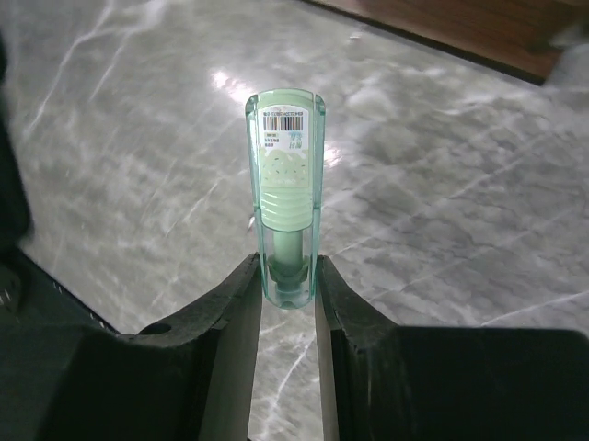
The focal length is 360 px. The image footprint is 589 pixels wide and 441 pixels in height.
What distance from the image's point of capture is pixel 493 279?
191 mm

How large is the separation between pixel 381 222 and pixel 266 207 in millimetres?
93

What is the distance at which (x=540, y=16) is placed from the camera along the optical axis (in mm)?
135

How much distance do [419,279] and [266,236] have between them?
10.9cm

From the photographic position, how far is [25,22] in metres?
0.25

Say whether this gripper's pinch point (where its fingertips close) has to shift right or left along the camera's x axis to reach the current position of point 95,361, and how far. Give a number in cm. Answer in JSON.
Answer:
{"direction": "left", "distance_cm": 1.6}

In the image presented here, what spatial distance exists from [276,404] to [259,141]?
0.784ft

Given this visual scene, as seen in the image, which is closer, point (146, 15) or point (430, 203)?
point (430, 203)

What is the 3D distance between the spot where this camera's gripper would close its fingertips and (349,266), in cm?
7.9

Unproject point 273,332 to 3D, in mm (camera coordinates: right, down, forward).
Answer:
(-20, 82, 260)

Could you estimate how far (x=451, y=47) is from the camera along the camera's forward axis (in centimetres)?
15.9

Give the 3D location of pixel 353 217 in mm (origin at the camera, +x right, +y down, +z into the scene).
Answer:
(30, -1, 208)

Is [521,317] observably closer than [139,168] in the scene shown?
Yes

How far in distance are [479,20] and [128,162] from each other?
22.7cm

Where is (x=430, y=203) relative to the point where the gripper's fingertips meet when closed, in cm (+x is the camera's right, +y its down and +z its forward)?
(7.3, -2.6, 4.0)

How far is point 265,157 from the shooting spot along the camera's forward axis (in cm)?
12.3

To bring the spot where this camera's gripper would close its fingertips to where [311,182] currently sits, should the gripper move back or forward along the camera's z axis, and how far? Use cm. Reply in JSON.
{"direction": "back", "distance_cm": 2.1}

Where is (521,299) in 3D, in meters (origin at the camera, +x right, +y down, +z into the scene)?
(0.116, 0.042, 0.189)

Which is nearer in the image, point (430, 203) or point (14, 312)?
point (430, 203)

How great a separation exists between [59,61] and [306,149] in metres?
0.23

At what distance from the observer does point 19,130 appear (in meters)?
0.28

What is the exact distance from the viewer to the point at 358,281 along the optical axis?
221mm

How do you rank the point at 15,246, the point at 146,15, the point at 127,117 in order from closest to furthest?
the point at 146,15 → the point at 127,117 → the point at 15,246

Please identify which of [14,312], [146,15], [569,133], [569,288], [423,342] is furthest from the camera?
[14,312]

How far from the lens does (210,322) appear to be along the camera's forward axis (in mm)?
81

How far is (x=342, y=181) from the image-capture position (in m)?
0.20

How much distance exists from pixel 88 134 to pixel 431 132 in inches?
9.20
